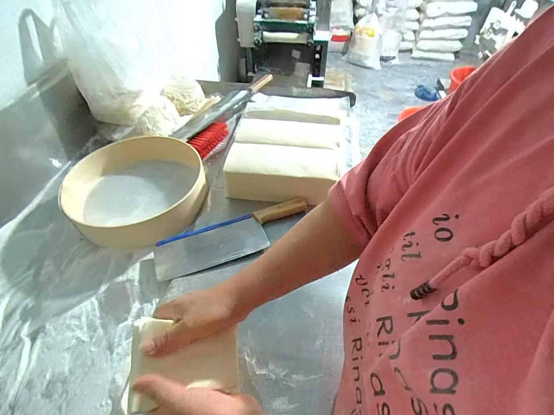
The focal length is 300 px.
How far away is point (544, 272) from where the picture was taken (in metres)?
0.142

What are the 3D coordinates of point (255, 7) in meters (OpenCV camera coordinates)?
(-0.120, -1.145, 1.708)

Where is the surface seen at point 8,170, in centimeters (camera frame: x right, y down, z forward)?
(-56.9, -7.9, 66.2)

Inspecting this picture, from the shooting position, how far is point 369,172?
0.332 meters

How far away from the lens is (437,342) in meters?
0.175

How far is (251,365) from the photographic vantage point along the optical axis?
0.462 m

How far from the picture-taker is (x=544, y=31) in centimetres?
17.1

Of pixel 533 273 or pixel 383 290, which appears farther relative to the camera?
pixel 383 290

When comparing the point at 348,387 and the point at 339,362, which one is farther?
the point at 339,362

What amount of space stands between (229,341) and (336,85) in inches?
97.98

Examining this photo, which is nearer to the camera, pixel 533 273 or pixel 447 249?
pixel 533 273

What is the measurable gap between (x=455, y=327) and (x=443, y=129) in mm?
137

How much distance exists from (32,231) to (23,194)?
0.100 metres

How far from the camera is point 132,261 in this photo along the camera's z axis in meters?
0.608

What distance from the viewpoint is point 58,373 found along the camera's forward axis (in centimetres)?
47.9

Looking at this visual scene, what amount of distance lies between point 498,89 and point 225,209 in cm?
56.0

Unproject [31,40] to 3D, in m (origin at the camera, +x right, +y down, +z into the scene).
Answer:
(-0.555, -0.379, 0.700)

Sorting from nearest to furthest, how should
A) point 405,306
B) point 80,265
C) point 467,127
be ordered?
point 467,127 → point 405,306 → point 80,265

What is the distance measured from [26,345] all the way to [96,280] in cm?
13.2

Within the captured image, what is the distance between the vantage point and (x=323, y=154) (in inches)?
27.12

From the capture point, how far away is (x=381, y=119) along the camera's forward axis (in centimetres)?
223.3

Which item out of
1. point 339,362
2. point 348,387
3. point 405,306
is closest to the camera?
point 405,306

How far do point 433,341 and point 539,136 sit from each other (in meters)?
0.131
